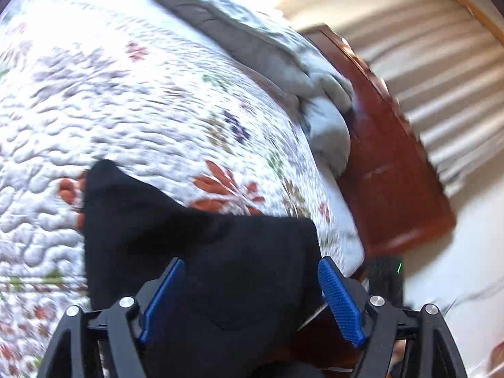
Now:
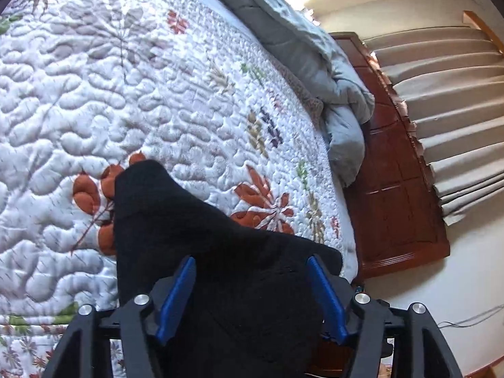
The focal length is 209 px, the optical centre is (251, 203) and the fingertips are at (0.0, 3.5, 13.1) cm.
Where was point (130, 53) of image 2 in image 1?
[95, 86]
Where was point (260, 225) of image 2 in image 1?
[224, 211]
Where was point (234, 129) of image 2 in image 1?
[190, 131]
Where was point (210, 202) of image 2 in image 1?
[167, 192]
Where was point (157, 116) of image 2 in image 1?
[118, 131]
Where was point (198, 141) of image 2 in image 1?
[154, 145]
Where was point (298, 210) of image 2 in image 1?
[270, 197]
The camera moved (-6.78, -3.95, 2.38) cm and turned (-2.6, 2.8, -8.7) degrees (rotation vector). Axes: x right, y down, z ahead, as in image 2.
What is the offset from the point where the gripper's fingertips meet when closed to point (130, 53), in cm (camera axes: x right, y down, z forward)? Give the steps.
Same point in image 1: (95, 86)
Lens distortion: too large to triangulate
Depth ≈ 15.0 cm
Right of the camera ≈ -12.8 cm
Down from the camera ≈ -15.9 cm
From the fingertips = (right, down, depth) − fingertips = (-12.8, -15.9, 15.0) − (0.0, 3.5, 13.1) = (-12.8, -19.4, 1.9) cm
Between the fingers? no
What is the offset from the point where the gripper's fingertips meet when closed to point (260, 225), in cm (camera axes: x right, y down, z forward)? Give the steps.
Same point in image 1: (224, 211)
Lens distortion: small
Corrected for the turn = (224, 211) rotated by (2.6, -2.8, 8.7) degrees = (213, 197)
Shift in x = 213 − 260 = -47 px
Pixels from centre = 213 − 251 = -38 px
Depth = (focal length × move right − pixels from centre × move ahead) ÷ shift = (209 × (-6.78) − (-38) × 2.38) ÷ (-47) = (-1417.02 − (-90.44)) ÷ (-47) = -1326.58 ÷ (-47) = 28.2 cm
Right of the camera = (x − centre x) × depth ÷ focal length = (260 − 251) × 28.2 ÷ 209 = 1.2 cm
Down from the camera = (y − centre y) × depth ÷ focal length = (225 − 203) × 28.2 ÷ 209 = 3.0 cm
From the fingertips = (right, down, depth) − fingertips = (1.2, 3.0, 28.2) − (0.0, 3.5, 13.1) = (1.2, -0.5, 15.1) cm
Between the fingers? no
